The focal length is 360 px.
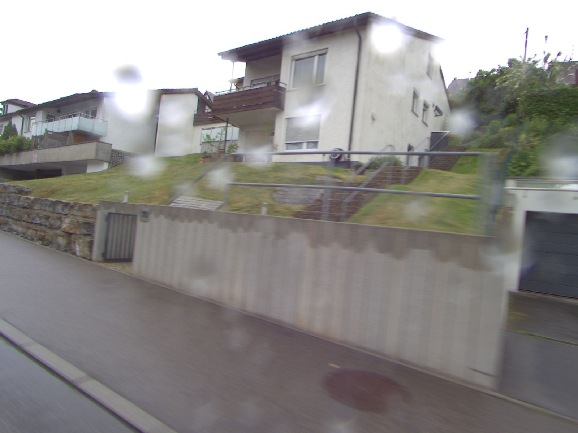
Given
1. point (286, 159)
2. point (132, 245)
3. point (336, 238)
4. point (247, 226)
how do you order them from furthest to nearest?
point (286, 159) → point (132, 245) → point (247, 226) → point (336, 238)

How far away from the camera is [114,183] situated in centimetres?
1209

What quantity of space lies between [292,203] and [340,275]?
462 cm

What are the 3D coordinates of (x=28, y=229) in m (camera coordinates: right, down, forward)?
(-7.45, 0.36, 10.66)

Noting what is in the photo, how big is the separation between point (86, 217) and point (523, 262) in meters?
11.2

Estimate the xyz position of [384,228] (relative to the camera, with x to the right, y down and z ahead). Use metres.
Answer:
(1.34, 0.16, 4.90)

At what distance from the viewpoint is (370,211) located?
6651 millimetres

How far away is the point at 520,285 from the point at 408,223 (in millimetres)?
6219

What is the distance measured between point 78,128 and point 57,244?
809 inches

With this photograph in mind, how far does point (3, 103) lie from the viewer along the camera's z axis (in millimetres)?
46160

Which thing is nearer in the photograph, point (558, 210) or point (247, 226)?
point (247, 226)

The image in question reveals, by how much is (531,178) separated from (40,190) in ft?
50.2

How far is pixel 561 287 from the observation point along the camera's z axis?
890cm

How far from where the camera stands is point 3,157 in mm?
28729

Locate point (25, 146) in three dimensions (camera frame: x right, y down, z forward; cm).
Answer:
(-1798, -457, 2556)

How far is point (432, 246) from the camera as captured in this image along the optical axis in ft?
12.7

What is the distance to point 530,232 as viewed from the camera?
9378 millimetres

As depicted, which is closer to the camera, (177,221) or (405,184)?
(177,221)

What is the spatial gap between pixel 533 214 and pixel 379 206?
5.51 metres

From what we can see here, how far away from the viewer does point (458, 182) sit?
920 centimetres

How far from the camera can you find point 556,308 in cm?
736

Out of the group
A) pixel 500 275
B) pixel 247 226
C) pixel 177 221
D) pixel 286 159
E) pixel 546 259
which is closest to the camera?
pixel 500 275

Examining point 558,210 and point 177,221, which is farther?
point 558,210
